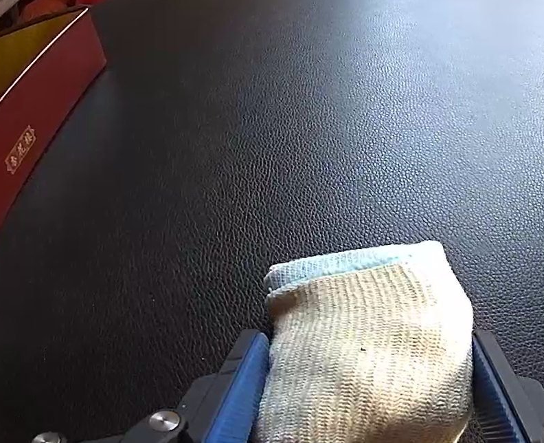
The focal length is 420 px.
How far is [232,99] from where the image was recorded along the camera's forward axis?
0.857 ft

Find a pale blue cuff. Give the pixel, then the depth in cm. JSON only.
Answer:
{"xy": [326, 267], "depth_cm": 13.3}

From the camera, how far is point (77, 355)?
0.164 metres

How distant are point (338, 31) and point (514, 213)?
205mm

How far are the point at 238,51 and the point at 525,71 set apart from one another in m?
0.210

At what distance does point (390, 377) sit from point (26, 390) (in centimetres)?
15.9

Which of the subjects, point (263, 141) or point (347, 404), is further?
point (263, 141)

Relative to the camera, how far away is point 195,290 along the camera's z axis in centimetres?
17.5

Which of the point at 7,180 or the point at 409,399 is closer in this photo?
the point at 409,399

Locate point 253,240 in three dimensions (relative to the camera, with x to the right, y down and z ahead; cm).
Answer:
(-0.8, 0.8, 18.6)

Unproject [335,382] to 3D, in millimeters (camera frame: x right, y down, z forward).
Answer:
(14, 39, 98)

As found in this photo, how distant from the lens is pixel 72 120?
284mm

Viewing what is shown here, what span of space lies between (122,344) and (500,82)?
0.863 ft

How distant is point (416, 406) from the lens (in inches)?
3.57

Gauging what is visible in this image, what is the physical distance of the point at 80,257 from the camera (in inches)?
7.81

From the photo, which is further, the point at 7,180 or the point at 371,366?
the point at 7,180

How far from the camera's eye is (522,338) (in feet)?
0.437

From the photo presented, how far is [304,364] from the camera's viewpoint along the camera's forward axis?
0.346 feet

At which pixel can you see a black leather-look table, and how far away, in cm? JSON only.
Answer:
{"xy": [435, 104], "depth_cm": 22.9}
